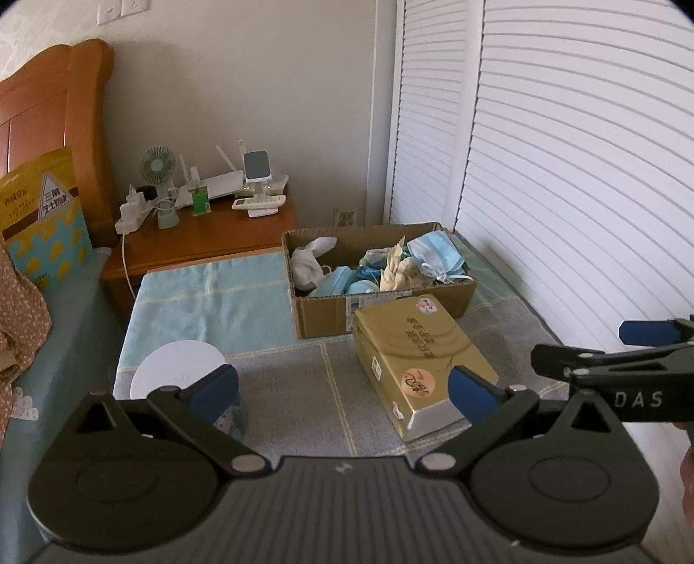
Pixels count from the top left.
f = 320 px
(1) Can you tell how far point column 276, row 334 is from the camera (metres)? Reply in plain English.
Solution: Measured from the camera, point column 276, row 334 is 0.388 metres away.
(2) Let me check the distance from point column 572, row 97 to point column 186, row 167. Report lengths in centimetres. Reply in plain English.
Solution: Straight-line distance, point column 572, row 97 to point column 186, row 167: 97.6 centimetres.
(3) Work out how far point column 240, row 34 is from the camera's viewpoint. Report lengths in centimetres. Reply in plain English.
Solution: Point column 240, row 34 appears at a camera distance of 66.5 centimetres.
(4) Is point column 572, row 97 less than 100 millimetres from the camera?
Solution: no
